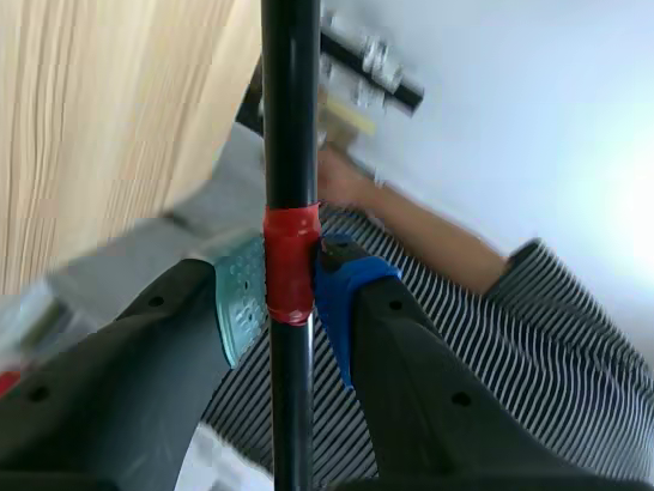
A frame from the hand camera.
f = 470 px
Prompt: How far is the spot at pixel [500, 105] from the black rod located at [290, 92] in mm? Digits only.
Response: 1664

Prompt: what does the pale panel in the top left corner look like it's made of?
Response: light wood

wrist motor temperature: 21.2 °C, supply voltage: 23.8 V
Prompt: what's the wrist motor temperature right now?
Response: 21.2 °C

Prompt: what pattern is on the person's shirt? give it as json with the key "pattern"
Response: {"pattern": "striped"}

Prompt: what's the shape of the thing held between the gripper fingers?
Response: long, thin and straight, like a rod

